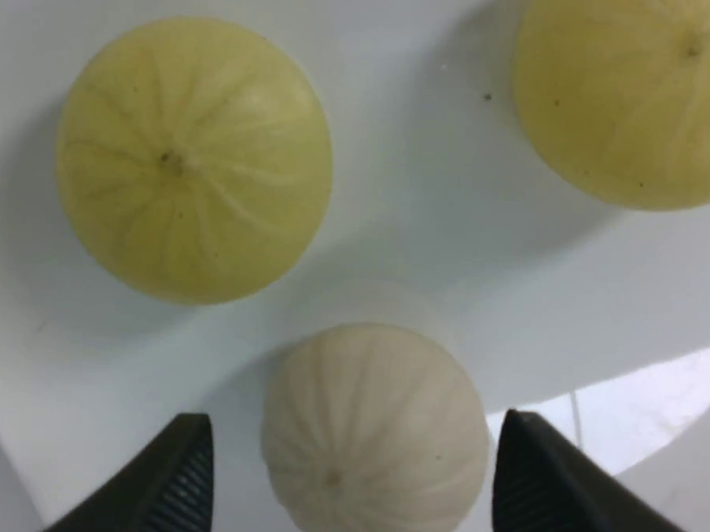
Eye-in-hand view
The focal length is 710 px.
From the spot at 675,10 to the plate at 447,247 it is 0.068 m.
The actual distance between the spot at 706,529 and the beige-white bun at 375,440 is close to 0.108 m.
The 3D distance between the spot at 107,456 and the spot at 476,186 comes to 0.114 m.
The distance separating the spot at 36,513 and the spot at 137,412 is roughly 0.047 m.
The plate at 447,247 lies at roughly 0.170 m from the camera.
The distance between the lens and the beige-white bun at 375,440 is 0.137 m.
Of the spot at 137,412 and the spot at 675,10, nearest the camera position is the spot at 675,10.
